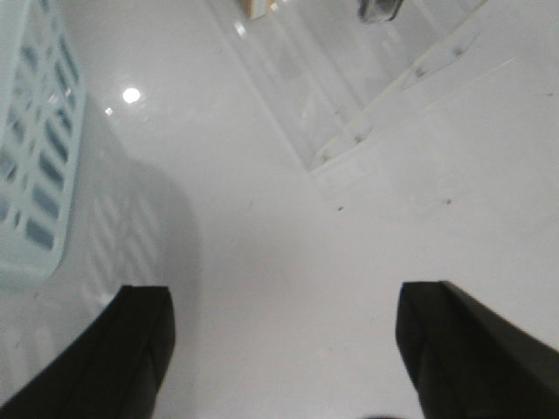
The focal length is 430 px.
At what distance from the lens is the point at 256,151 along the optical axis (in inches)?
13.70

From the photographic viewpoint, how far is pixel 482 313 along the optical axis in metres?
0.092

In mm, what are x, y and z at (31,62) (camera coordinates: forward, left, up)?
(224, 127, 71)

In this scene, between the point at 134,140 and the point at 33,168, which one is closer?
the point at 33,168

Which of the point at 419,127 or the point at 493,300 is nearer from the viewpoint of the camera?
the point at 493,300

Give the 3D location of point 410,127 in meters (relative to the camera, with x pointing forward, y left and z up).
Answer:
(0.366, -0.114, 0.061)

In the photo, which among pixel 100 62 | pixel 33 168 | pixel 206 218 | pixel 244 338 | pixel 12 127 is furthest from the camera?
pixel 100 62

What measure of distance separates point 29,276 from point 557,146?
421 mm

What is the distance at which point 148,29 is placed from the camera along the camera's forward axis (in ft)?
1.211

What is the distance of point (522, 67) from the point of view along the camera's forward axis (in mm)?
396

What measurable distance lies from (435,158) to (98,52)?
293 millimetres

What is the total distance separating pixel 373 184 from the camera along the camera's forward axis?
1.143 ft

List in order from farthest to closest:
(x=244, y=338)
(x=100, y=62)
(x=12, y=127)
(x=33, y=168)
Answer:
(x=100, y=62) → (x=244, y=338) → (x=33, y=168) → (x=12, y=127)

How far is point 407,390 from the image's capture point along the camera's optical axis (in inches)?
12.05

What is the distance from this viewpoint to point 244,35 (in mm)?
377

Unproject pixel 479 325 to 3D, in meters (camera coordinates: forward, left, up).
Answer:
(0.088, -0.041, -0.026)

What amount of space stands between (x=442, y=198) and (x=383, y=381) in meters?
0.149

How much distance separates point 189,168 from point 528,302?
0.923 ft

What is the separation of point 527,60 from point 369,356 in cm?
30.4

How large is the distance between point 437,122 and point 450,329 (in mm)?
309

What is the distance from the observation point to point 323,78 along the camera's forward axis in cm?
37.2

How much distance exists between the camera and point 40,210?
9.94 inches

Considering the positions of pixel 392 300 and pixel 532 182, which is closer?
pixel 392 300
